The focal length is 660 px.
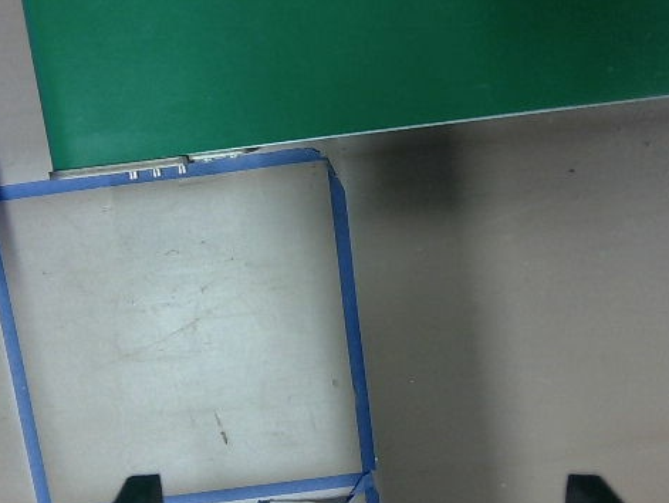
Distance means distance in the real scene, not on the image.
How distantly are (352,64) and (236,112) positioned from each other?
0.233 ft

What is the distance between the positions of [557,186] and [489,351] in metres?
0.125

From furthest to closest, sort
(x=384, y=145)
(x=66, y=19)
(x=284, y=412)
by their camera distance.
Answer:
(x=284, y=412) → (x=384, y=145) → (x=66, y=19)

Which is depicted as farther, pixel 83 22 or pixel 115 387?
pixel 115 387

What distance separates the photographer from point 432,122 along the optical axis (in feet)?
1.238

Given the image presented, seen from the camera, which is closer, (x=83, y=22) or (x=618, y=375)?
(x=83, y=22)

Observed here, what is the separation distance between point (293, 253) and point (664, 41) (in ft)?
0.849

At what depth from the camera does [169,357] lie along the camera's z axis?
466 millimetres

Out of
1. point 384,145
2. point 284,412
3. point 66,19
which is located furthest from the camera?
point 284,412

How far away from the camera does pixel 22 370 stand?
46.3cm

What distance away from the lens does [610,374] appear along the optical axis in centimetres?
48.1

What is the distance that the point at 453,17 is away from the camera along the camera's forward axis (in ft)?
1.211

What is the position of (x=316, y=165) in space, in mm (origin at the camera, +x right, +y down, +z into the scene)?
(-13, -58, 447)

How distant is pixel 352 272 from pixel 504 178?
0.122m

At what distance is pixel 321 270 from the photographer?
459 mm

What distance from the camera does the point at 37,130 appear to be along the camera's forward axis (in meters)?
0.435

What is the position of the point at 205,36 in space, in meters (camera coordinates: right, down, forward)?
(-0.072, -0.120, 0.365)

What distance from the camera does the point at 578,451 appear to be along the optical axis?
49.0 centimetres

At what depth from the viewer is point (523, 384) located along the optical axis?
0.480m

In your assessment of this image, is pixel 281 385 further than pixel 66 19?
Yes

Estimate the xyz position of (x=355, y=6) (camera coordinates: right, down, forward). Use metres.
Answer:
(0.012, -0.136, 0.366)

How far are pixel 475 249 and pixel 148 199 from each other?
0.747 ft

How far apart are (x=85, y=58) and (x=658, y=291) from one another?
1.335ft
